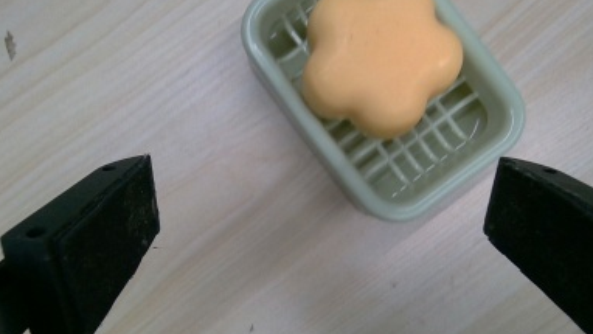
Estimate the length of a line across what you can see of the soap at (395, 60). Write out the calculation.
Real span ≈ 6.2 cm
Edge pixels: (308, 60), (461, 60)
Apparent span = 461 − 308 = 153 px
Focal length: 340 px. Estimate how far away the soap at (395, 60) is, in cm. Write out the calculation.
Distance = focal length × real span / apparent span = 340 × 6.2 / 153 = 13.8 cm
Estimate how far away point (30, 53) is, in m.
0.189
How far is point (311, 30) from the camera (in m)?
0.139
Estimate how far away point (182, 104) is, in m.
0.185
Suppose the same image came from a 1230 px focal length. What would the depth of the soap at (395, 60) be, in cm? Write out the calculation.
Distance = focal length × real span / apparent span = 1230 × 6.2 / 153 = 49.8 cm
